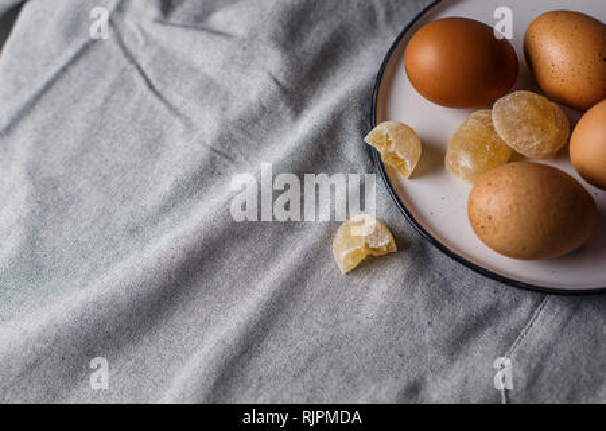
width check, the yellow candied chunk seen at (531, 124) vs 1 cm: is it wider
Yes
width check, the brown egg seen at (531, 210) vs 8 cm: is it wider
No
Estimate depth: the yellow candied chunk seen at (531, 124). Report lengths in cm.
About 43.0 cm
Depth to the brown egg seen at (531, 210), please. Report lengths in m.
About 0.403 m
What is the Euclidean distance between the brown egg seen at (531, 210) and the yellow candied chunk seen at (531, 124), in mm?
About 47 mm
